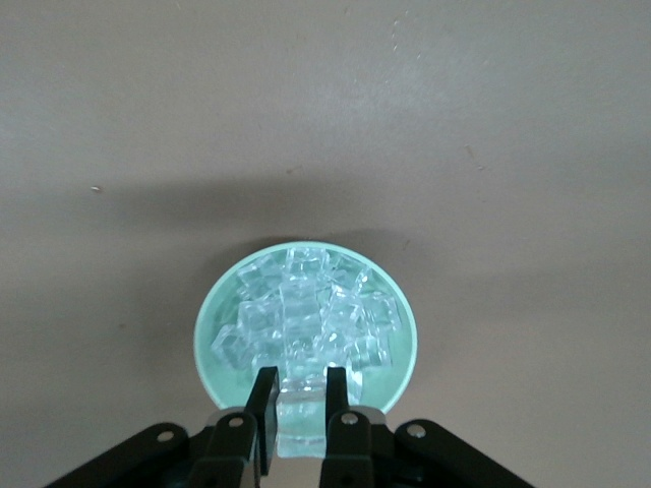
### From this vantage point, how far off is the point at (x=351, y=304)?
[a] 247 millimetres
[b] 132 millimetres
[a]

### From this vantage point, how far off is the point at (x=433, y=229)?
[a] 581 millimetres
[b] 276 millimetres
[b]

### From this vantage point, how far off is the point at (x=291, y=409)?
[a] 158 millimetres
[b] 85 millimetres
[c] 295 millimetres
[a]

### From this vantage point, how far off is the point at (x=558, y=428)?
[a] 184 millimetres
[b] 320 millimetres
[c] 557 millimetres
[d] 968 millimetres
[b]

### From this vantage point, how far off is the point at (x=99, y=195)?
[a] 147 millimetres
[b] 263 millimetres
[b]

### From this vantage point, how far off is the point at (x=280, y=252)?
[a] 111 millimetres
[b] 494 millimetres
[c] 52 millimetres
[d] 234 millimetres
[d]

